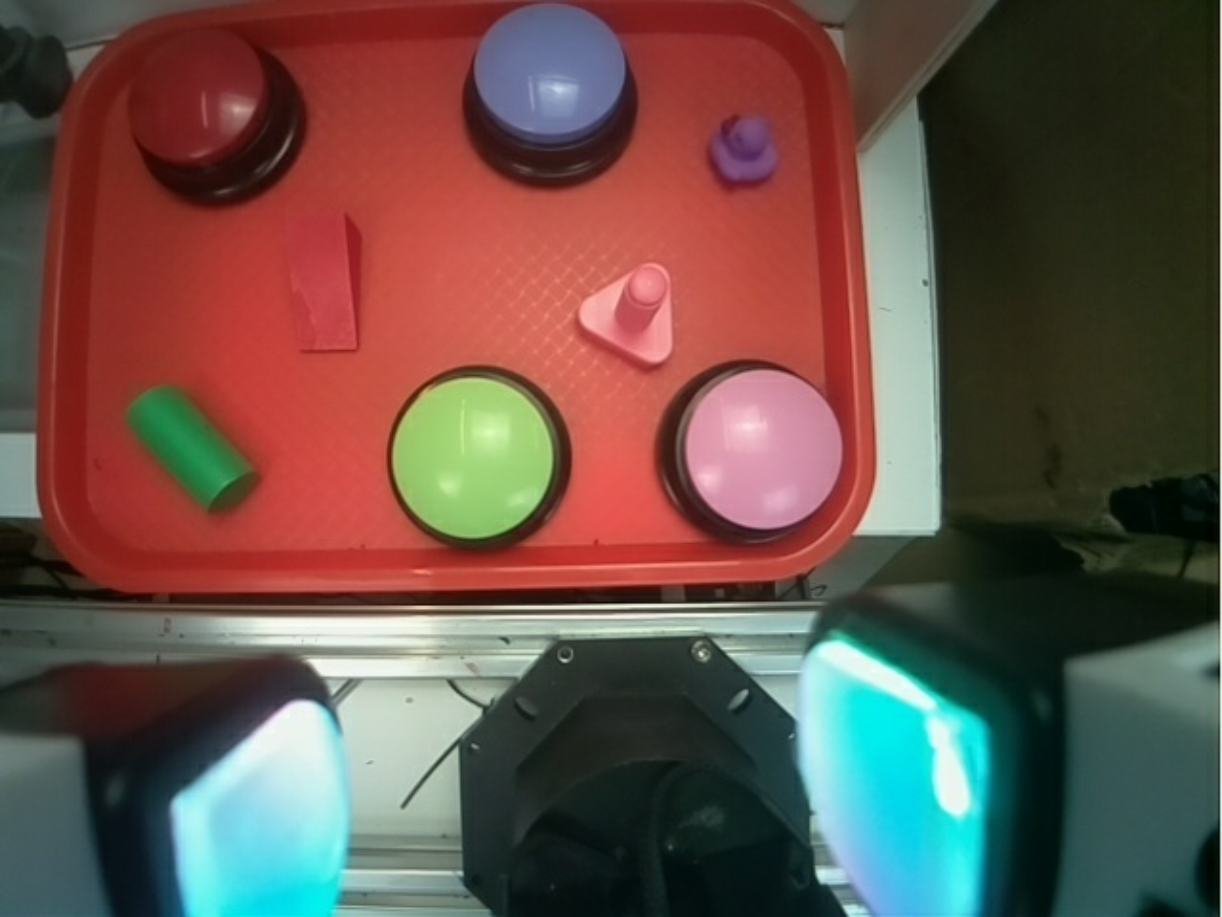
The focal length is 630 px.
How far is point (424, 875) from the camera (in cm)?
27.9
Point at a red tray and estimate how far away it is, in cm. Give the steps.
Pixel: (842, 289)
Edge pixels: (44, 298), (865, 298)
Size in the image = 865 - 44 = 821 px
Physical size: about 39.4 cm
Distance = focal length * physical size / size in the image = 630 * 39.4 / 821 = 30.2 cm
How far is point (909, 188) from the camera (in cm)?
31.9
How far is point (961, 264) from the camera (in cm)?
31.5
